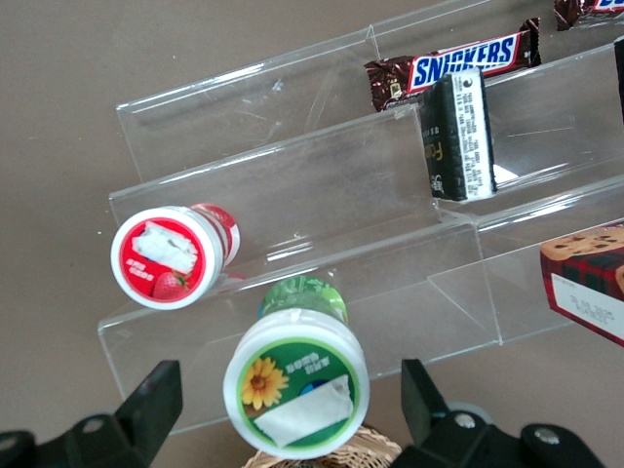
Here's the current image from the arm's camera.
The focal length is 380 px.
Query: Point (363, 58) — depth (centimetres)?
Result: 34.7 cm.
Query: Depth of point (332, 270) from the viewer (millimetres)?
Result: 222 mm.
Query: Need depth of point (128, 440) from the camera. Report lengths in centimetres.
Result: 9.9 cm.
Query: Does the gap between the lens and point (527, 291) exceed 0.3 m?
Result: No.
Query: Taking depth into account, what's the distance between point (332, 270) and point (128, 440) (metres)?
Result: 0.141 m.
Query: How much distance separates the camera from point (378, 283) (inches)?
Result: 8.8 in.
